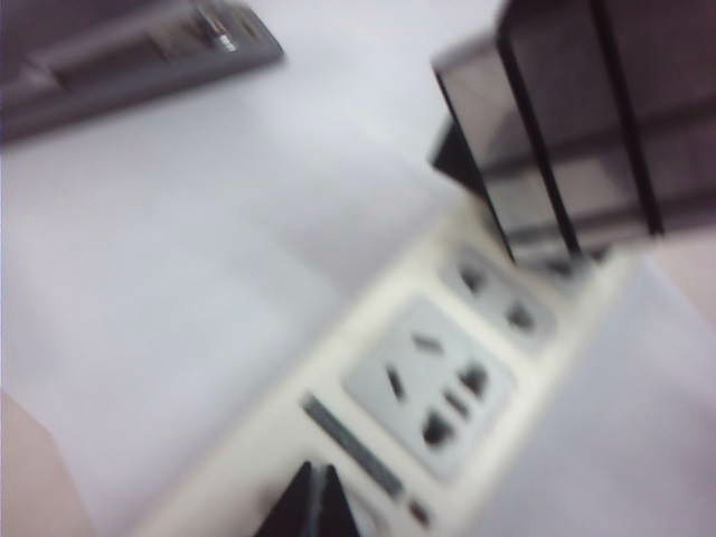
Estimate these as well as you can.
shallower of pixel (90, 502) and pixel (182, 24) ... pixel (90, 502)
pixel (145, 199) → pixel (182, 24) length ... 7 cm
estimated depth of pixel (167, 395) ... 15 cm
farther object (pixel (680, 495) | pixel (35, 481)) ... pixel (680, 495)
